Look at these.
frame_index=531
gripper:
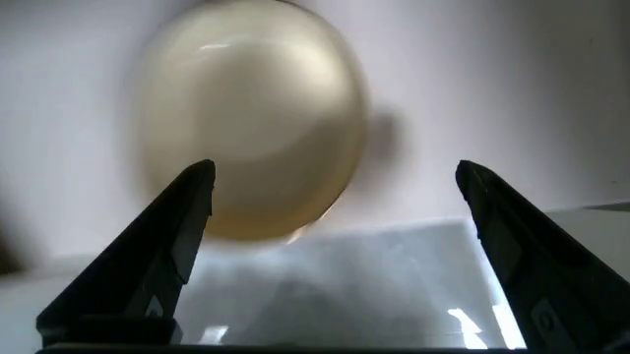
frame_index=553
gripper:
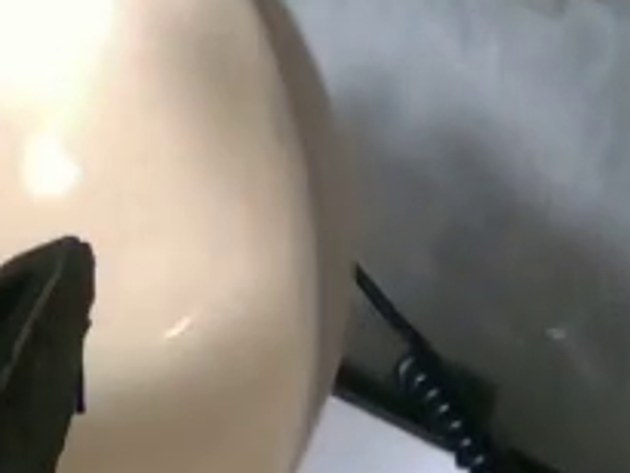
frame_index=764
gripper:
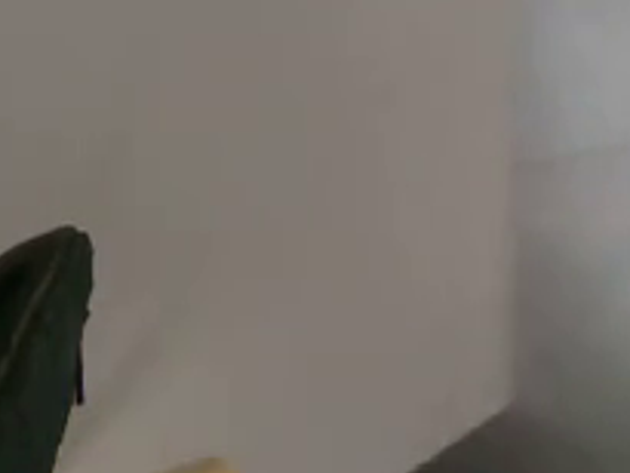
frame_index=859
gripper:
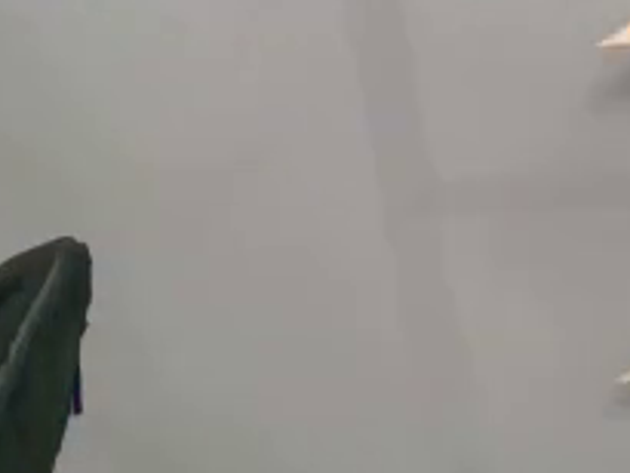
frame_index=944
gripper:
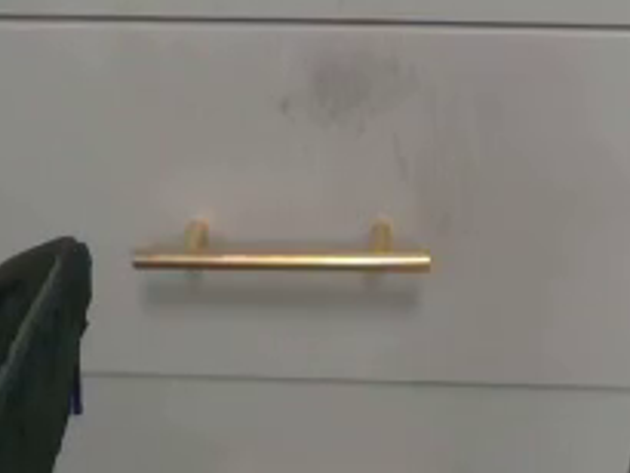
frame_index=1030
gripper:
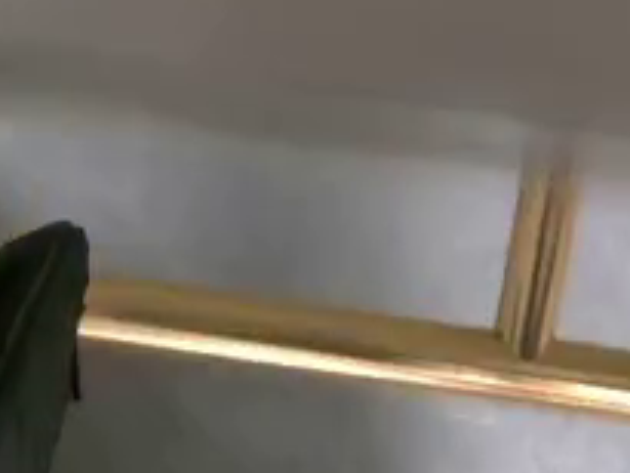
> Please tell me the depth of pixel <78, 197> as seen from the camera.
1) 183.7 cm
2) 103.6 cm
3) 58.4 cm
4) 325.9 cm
3)
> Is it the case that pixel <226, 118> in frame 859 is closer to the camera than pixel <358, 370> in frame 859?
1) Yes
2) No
1)
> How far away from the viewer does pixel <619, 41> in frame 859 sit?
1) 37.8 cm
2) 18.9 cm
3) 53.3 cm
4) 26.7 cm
3)
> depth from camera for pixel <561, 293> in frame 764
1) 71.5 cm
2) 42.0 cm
1)
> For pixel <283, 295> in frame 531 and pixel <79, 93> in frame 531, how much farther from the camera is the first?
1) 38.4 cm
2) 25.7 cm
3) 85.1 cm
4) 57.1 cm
1)
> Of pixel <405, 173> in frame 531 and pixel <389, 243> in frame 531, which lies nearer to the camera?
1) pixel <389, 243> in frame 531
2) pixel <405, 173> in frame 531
2)
